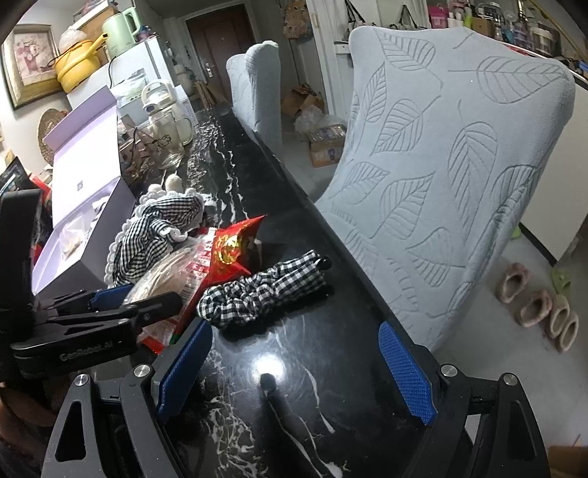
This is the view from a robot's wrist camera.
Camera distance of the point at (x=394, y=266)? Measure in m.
0.400 metres
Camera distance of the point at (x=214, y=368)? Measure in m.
0.145 metres
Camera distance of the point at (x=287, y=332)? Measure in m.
0.157 metres
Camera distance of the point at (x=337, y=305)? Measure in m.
0.164 metres
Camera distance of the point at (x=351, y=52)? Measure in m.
0.389 metres
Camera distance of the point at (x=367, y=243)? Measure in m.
0.461 metres
